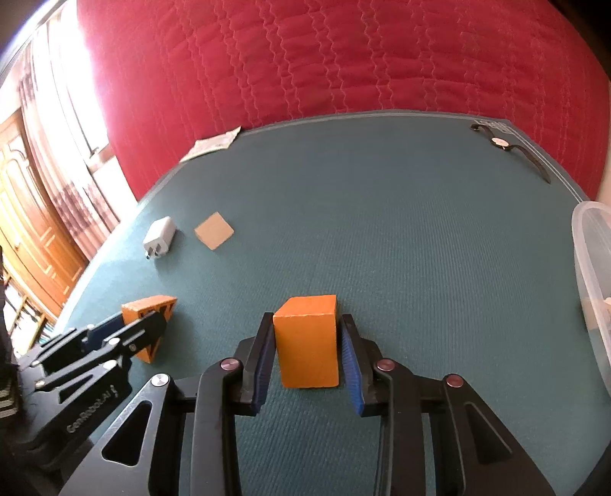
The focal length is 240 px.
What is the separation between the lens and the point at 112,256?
272mm

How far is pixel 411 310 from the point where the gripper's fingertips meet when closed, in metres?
0.062

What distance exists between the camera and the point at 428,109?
376 millimetres

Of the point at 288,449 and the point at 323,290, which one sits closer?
the point at 288,449

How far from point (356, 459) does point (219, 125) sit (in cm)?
65.9

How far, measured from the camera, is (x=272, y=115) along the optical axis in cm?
46.8

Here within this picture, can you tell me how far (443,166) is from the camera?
0.746 feet

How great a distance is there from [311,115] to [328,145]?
0.202 metres

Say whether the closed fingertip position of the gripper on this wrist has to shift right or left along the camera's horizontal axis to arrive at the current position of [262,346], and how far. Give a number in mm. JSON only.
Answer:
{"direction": "left", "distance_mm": 19}

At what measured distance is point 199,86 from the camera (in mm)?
428

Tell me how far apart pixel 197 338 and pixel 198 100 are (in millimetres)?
592

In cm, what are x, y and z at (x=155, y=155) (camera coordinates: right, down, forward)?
(-49.6, -34.1, 60.2)

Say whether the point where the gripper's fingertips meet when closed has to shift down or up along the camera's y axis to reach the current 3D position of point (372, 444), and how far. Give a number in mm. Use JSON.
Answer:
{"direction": "down", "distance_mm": 53}

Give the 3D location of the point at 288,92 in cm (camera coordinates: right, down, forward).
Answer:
(-4.0, -36.5, 42.2)

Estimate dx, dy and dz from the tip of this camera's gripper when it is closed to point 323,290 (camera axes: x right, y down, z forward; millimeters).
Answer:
(10, -16, 27)

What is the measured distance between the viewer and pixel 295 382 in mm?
111

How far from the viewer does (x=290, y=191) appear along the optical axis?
0.252 metres

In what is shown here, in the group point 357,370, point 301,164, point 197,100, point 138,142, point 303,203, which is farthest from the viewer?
point 138,142

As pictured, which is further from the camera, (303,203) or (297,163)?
(297,163)

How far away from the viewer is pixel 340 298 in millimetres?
148

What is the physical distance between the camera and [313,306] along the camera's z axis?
121mm

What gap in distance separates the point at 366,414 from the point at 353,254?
0.399 feet

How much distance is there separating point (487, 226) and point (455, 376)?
0.152 m

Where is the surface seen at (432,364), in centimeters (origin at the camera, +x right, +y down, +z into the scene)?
(6.7, 5.7, 10.5)

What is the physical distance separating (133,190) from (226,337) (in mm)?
941

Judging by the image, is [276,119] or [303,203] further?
[276,119]

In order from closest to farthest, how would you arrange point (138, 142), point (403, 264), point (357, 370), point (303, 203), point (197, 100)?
point (357, 370) < point (403, 264) < point (303, 203) < point (197, 100) < point (138, 142)
